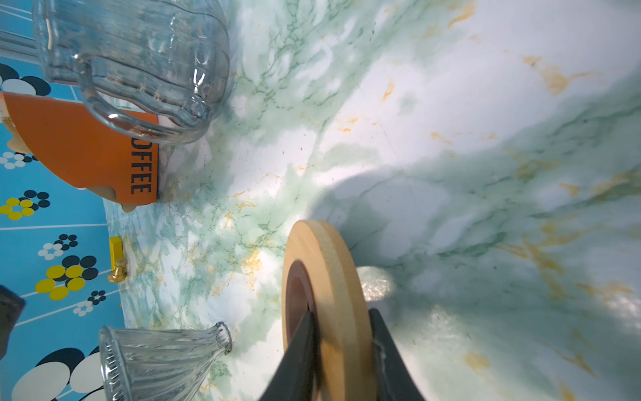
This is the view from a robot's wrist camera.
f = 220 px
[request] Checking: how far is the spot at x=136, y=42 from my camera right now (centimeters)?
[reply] I'd estimate 14 centimeters.
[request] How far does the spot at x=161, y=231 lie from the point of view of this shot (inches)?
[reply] Roughly 13 inches from the viewpoint.
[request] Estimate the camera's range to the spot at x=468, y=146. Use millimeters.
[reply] About 93 millimeters from the camera.
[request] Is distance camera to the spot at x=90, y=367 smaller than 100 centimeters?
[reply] yes
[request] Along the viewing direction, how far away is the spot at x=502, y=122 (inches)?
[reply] It's about 3 inches away.
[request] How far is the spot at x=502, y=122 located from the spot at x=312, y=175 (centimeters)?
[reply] Around 10 centimeters.
